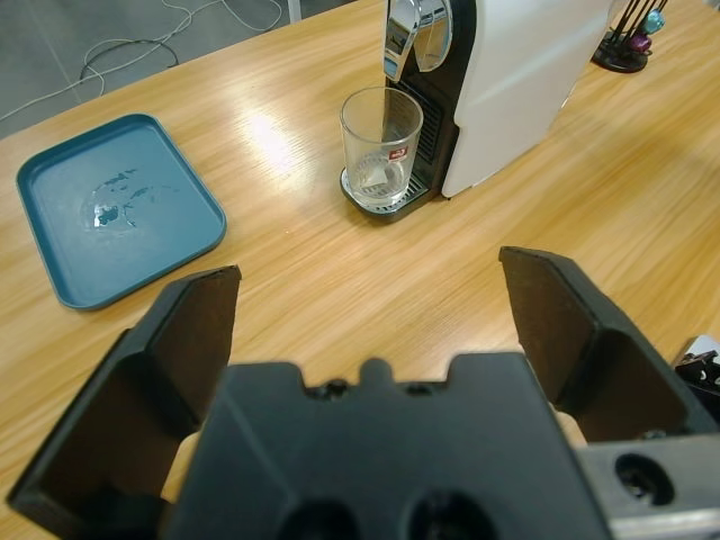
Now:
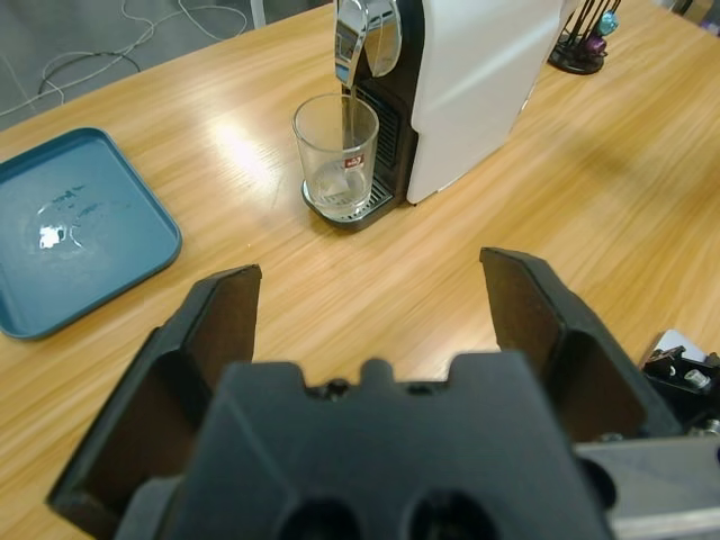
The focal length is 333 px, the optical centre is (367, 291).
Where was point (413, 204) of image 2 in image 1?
[447, 198]
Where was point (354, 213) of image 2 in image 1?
[390, 204]
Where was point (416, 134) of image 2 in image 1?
[458, 129]
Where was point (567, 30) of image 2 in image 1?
[611, 28]
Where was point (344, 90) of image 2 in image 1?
[390, 84]
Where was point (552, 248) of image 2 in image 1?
[587, 248]
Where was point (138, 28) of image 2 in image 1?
[176, 17]
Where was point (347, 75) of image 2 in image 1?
[395, 70]
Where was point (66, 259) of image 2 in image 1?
[120, 237]
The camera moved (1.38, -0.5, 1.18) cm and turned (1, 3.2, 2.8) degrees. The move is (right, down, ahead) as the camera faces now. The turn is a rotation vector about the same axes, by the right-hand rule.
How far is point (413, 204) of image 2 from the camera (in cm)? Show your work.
Match in image 1: (447, 198)
Lens distortion: small
With the camera's turn undone = (447, 198) rotated by (-1, -3.2, -2.8) degrees = (423, 202)
Shift in x = 423 - 413 = 10 px
Pixels from centre = 423 - 367 = 56 px
Depth = (focal length · move right - pixels from centre · move ahead) / shift = (333 · 1.38 - 56 · 1.18) / 10 = (459.54 - 66.08) / 10 = 393.46 / 10 = 39.3 cm
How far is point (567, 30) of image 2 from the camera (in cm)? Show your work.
Match in image 1: (611, 28)
Lens distortion: too large to triangulate
Estimated depth ≈ 55.8 cm
